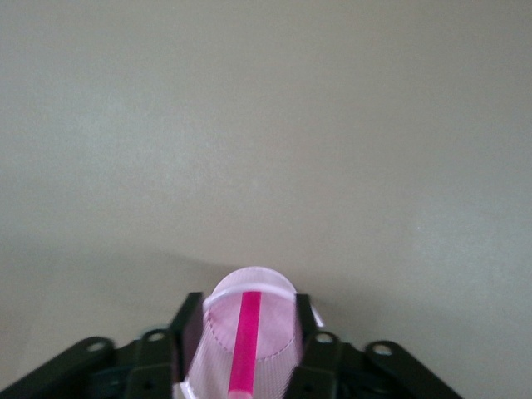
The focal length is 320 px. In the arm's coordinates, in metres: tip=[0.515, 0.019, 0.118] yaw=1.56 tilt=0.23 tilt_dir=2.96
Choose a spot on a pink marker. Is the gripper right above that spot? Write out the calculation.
Pink marker: pixel (244, 357)
Where the gripper would land: (250, 305)
Offset right in the image ≈ -0.004 m
Offset up in the image ≈ -0.026 m
Image right, in the arm's axes = (cos(yaw), sin(yaw)) = (cos(1.56), sin(1.56)) = (0.011, 1.000)
Image up, in the arm's axes = (-sin(yaw), cos(yaw)) = (-1.000, 0.011)
Move = offset right · image right + offset up · image up = -0.004 · (0.011, 1.000) + (-0.026) · (-1.000, 0.011) = (0.026, -0.004) m
Target = tip + move = (0.515, 0.019) + (0.026, -0.004) = (0.541, 0.015) m
Length of the move = √(0.026² + (-0.004)²) = 0.026 m
Lined up (within 0.02 m)? 0.026 ≥ 0.02, so no
